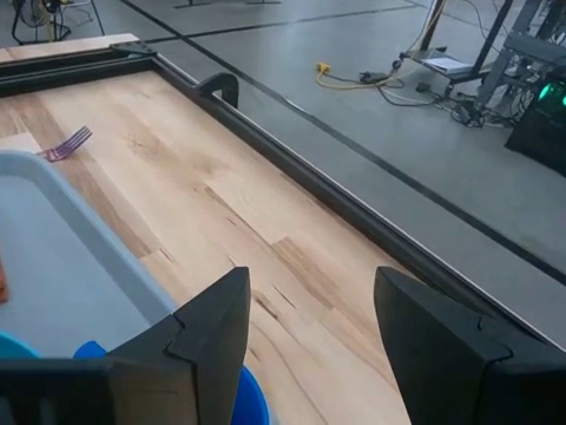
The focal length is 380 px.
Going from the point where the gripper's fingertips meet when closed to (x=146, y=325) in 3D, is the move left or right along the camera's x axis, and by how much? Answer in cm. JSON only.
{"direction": "left", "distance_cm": 11.9}

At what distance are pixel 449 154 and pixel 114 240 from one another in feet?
7.860

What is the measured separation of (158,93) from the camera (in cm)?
60.6

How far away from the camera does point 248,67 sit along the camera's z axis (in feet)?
9.900

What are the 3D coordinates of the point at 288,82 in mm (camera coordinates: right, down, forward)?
(39, -985, 2915)

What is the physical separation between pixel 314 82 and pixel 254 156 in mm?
2646

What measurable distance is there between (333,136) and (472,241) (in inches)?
39.81

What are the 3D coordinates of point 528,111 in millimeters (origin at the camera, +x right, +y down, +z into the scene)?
(1546, -635, 2431)

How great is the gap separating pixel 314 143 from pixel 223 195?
1.907m

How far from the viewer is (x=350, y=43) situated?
12.300 feet

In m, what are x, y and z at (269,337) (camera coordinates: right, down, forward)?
(-0.011, 0.103, 0.319)

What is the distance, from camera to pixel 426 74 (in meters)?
3.322

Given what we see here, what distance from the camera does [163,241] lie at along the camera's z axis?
38.0 centimetres

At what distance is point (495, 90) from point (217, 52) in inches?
87.04

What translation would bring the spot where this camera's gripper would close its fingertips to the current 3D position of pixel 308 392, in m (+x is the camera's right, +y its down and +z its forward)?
(0.010, 0.116, 0.180)

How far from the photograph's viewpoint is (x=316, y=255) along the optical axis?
393 mm

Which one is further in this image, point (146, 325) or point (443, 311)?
point (146, 325)

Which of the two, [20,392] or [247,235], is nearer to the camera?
[20,392]

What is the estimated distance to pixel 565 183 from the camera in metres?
2.322

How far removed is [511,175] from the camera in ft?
7.571

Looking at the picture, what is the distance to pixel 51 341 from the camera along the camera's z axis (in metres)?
0.288

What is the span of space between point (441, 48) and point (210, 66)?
2076 millimetres

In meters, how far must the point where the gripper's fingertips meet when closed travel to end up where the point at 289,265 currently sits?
0.272

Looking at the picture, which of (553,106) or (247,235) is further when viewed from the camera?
(553,106)

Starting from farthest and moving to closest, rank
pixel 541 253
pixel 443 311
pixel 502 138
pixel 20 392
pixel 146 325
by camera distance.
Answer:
pixel 502 138, pixel 541 253, pixel 146 325, pixel 443 311, pixel 20 392

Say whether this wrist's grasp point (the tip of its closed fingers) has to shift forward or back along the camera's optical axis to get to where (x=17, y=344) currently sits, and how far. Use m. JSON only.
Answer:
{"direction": "forward", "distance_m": 0.125}

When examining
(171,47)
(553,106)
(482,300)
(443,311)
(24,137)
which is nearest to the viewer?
(443,311)
